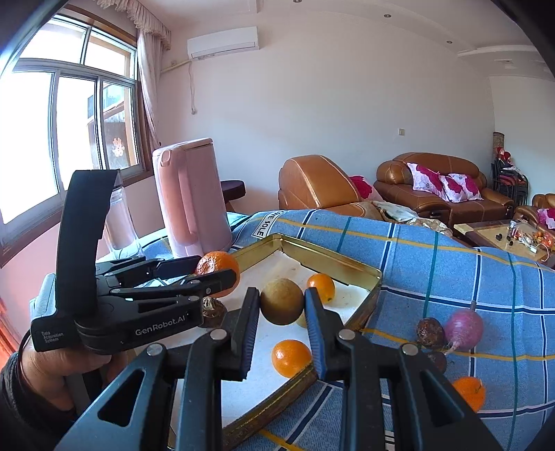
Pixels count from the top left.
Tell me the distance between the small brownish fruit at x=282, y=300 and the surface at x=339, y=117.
My estimate is 2.55 m.

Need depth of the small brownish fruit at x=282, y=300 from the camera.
Maybe 0.11 m.

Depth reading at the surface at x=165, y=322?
About 0.10 m from the camera.

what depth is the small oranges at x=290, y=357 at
Approximately 0.16 m.

